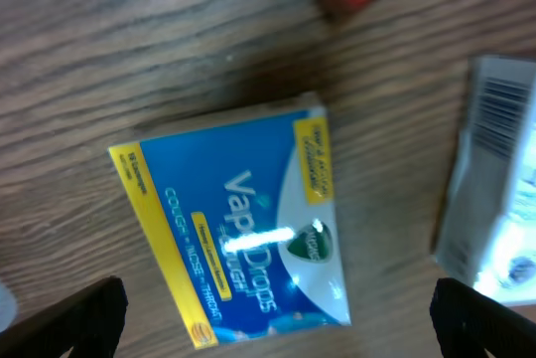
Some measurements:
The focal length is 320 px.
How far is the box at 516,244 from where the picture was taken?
Around 13.1 cm.

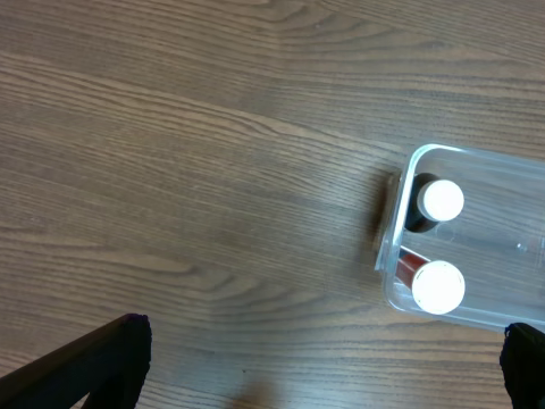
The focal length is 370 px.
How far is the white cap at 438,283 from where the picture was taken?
Around 22.3 cm.

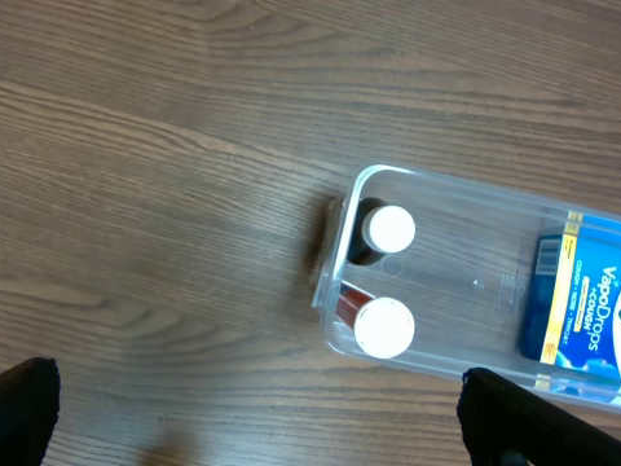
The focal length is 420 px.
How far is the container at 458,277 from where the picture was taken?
Around 38.3 cm.

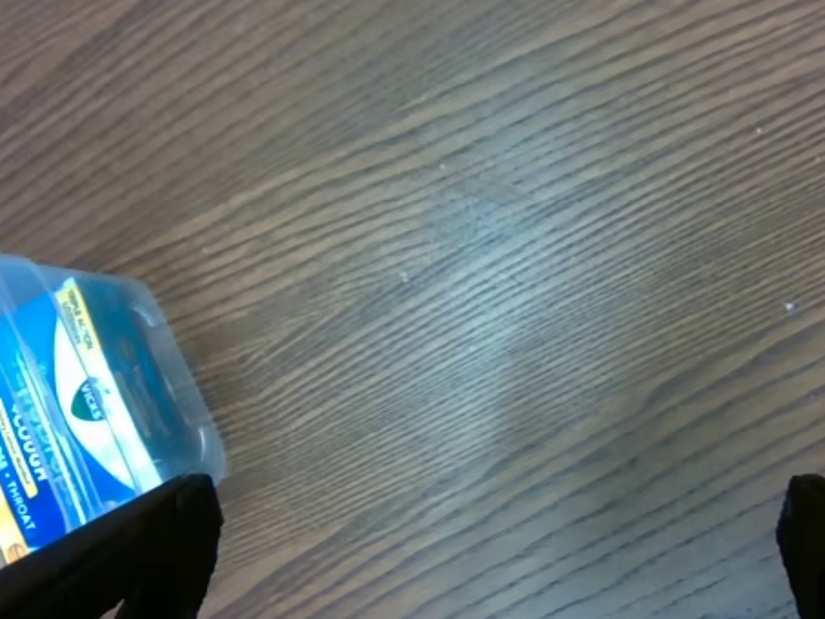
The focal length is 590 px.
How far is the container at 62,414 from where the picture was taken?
Around 25.5 cm.

